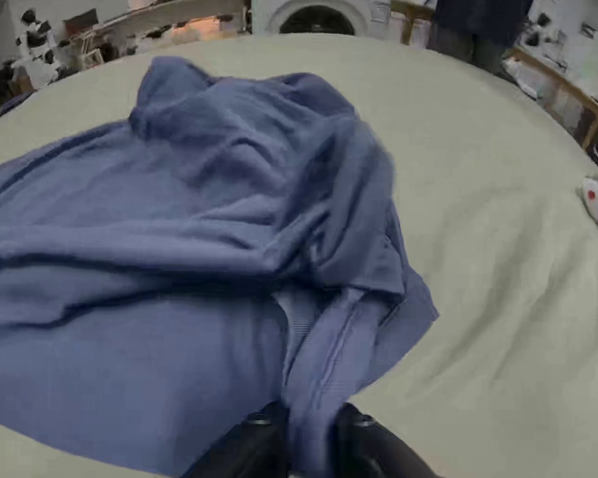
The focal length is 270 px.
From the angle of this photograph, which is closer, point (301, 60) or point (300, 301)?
point (300, 301)

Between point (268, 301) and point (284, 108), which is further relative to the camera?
point (284, 108)

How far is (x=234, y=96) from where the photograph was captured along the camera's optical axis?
0.904ft

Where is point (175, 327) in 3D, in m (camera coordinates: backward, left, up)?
(-0.168, 0.087, -0.059)

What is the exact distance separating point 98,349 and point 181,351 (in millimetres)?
73

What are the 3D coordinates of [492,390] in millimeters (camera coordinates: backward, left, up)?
(-100, -102, -74)

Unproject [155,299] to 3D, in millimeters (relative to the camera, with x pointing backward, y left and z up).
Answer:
(-180, 108, -41)

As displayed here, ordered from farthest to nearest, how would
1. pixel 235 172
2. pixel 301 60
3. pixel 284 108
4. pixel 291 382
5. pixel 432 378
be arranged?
pixel 301 60, pixel 284 108, pixel 235 172, pixel 291 382, pixel 432 378

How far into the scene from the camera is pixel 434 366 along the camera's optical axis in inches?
4.35

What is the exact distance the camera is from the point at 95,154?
29.6cm

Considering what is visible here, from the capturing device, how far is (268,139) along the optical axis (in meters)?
0.254

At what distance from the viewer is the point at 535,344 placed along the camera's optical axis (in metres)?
0.114

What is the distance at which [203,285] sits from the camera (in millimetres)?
187

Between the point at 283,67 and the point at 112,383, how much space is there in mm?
444

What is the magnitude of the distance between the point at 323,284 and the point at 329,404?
0.255 ft

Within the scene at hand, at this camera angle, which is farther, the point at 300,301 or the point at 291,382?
the point at 300,301

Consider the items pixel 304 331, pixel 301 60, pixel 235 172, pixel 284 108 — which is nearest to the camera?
pixel 304 331

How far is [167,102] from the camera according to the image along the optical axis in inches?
11.44

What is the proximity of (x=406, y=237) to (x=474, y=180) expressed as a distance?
0.113 meters

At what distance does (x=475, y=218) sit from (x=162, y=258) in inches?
9.07

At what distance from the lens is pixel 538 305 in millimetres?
131

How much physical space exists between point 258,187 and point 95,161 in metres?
0.246

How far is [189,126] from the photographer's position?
271 mm
